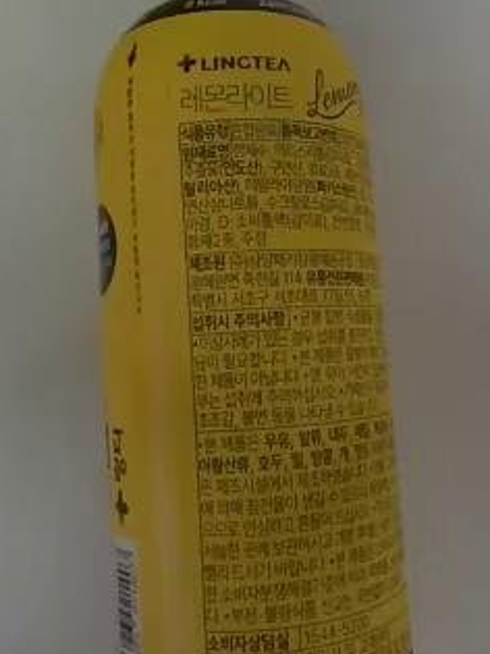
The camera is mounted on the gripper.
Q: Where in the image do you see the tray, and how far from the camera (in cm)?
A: No tray visible
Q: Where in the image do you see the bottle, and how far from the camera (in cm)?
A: (262, 416), 15.6cm
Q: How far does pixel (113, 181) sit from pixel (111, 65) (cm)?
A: 2.7cm
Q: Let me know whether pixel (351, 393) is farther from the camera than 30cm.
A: No
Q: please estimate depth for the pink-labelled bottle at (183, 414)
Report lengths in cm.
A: No pink-labelled bottle in view
